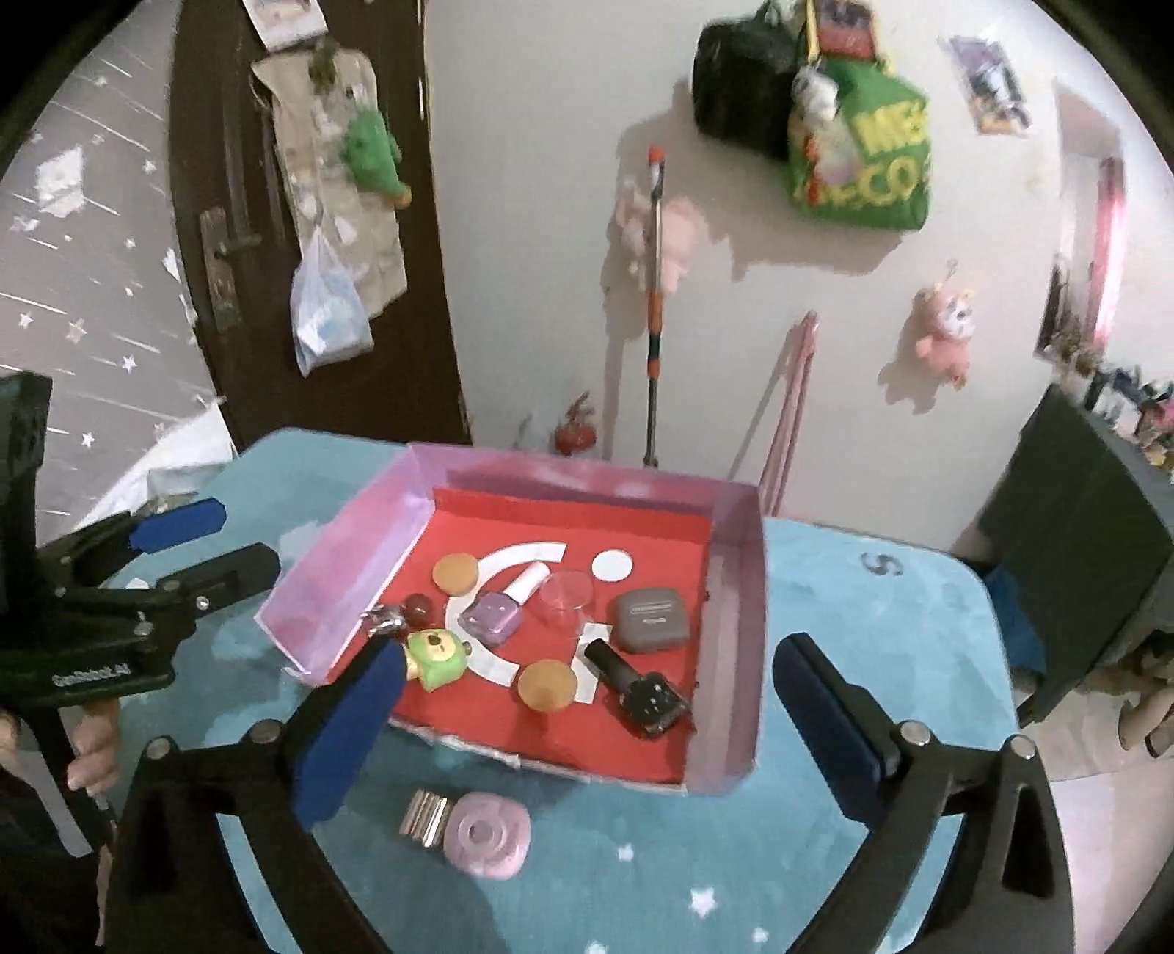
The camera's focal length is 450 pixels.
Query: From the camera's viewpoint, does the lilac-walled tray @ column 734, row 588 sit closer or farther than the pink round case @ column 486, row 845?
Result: Farther.
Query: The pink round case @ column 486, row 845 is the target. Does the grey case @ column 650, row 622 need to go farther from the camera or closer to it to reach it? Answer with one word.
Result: Closer.
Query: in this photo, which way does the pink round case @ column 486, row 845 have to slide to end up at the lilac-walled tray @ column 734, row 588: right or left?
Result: Right.
